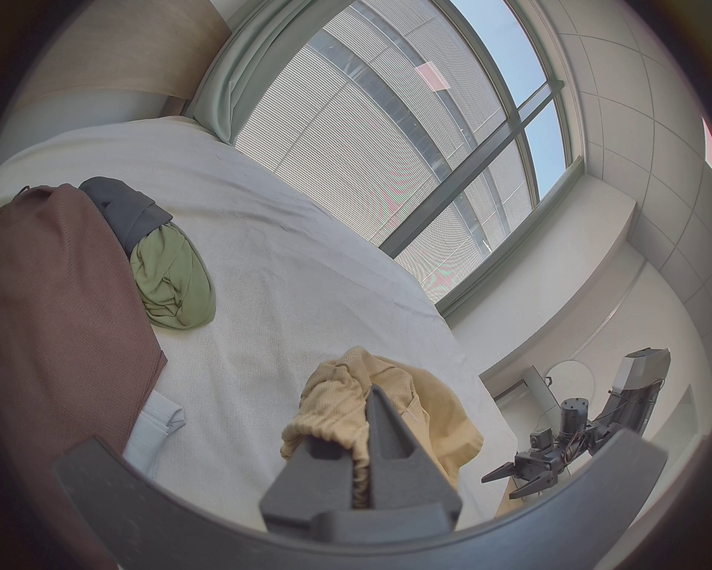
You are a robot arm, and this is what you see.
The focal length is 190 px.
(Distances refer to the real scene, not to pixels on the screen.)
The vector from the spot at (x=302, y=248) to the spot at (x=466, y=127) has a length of 1556 millimeters.
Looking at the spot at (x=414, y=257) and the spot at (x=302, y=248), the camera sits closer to the spot at (x=302, y=248).
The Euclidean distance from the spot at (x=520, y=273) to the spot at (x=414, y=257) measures 1181 millimeters.
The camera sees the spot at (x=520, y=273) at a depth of 1583 millimeters.
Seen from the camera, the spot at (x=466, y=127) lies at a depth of 1061 millimeters.
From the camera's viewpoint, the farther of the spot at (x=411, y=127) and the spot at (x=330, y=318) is the spot at (x=411, y=127).
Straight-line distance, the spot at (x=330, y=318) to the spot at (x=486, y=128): 1851 millimeters.
